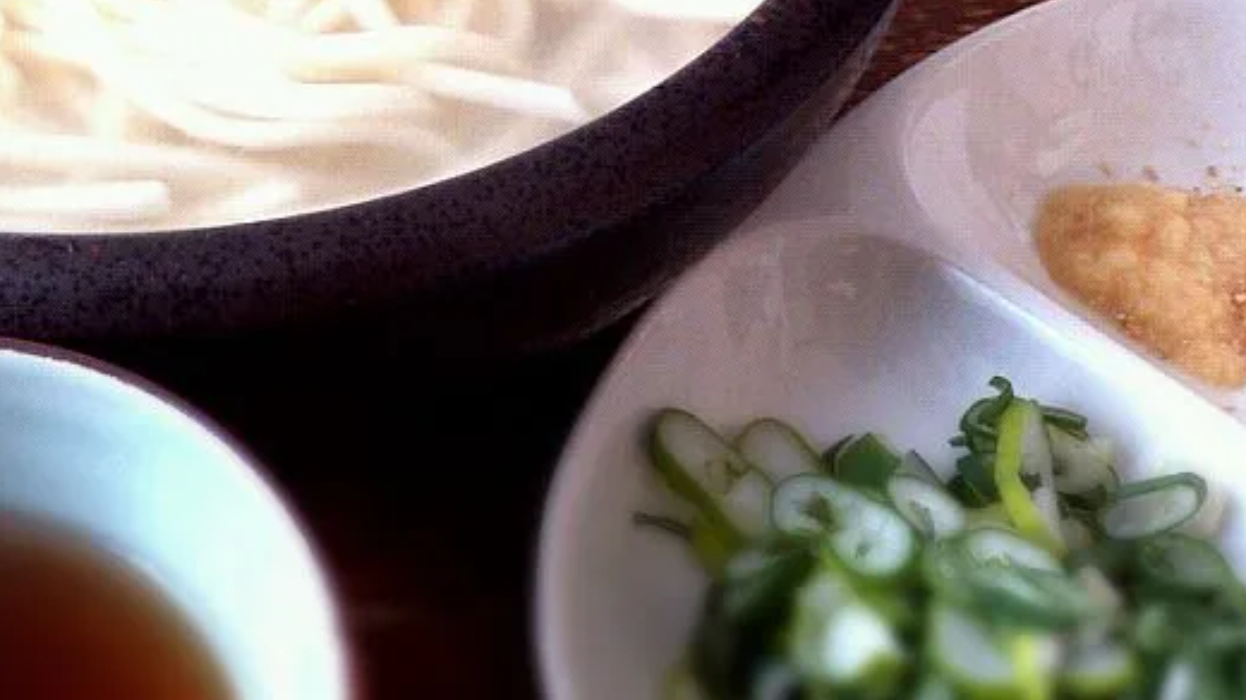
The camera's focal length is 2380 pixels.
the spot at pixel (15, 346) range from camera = 21.1 cm
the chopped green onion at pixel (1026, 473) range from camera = 24.5 cm
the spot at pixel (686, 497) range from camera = 24.4 cm
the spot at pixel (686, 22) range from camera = 28.5 cm
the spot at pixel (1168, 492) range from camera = 24.7 cm
